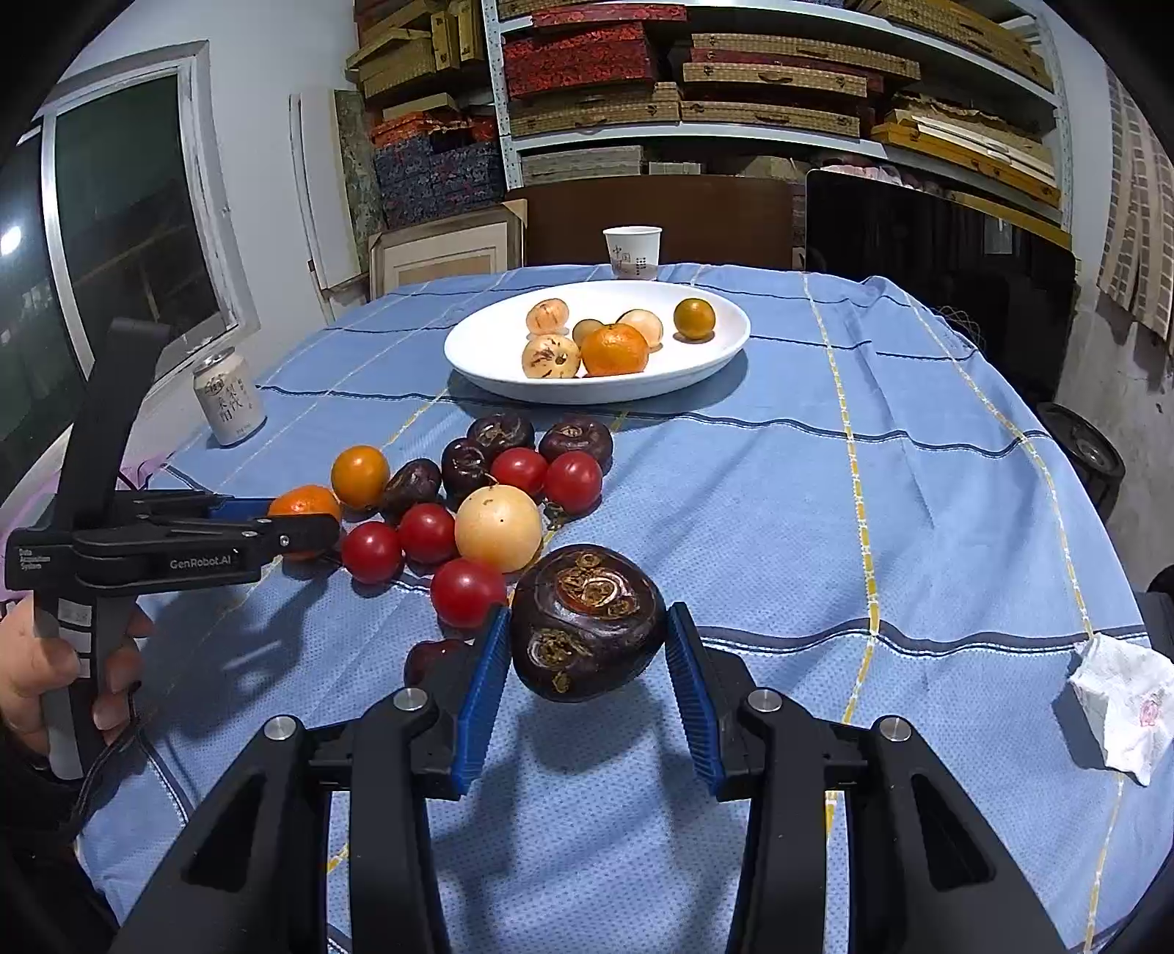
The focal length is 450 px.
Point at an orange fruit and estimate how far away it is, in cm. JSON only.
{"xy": [617, 349], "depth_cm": 29.2}
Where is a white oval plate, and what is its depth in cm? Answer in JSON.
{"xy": [486, 343], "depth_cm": 38.3}
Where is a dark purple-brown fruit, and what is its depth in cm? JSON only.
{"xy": [585, 614], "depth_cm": 11.1}
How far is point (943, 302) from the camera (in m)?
0.901
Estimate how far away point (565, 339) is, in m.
0.300
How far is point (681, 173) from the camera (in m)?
1.082
